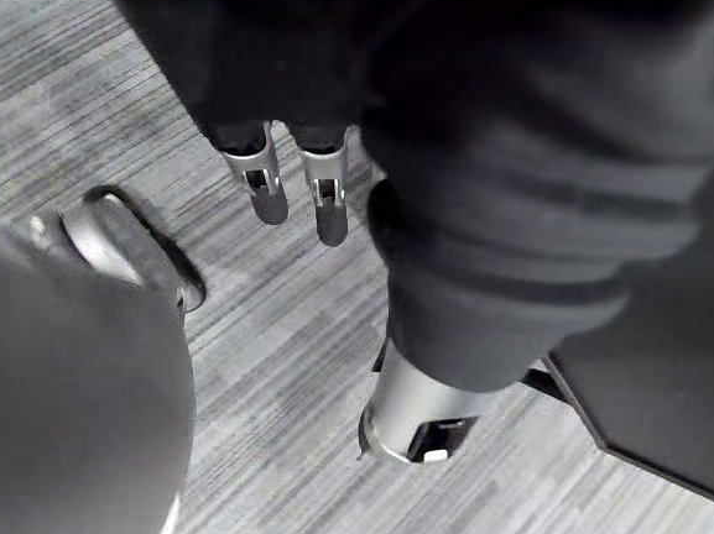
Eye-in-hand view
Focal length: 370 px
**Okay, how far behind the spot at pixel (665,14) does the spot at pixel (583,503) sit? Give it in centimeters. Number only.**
67.0

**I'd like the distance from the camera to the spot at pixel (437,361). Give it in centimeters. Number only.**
8.8

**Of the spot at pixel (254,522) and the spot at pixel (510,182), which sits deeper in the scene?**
spot at pixel (254,522)

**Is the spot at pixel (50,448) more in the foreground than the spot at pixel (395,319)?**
Nope

